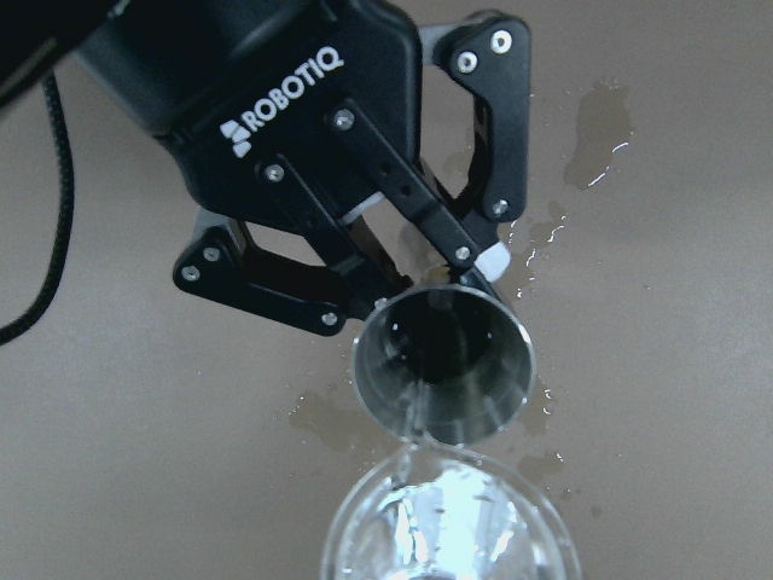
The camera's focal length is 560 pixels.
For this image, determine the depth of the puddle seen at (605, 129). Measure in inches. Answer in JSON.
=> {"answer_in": 12.8}
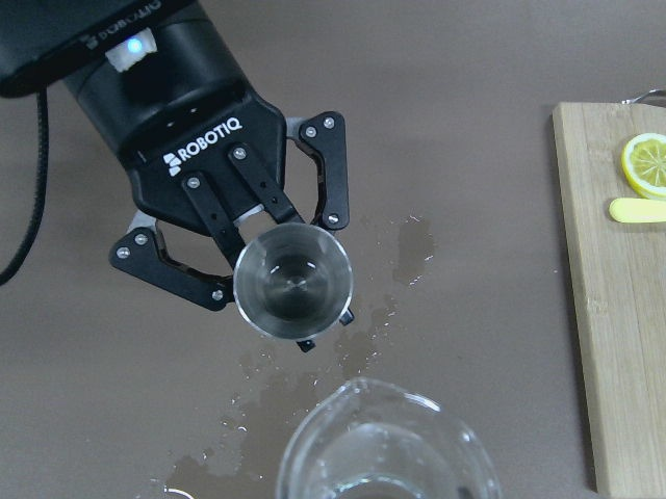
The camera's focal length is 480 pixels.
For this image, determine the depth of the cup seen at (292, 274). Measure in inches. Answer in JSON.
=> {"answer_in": 8.8}
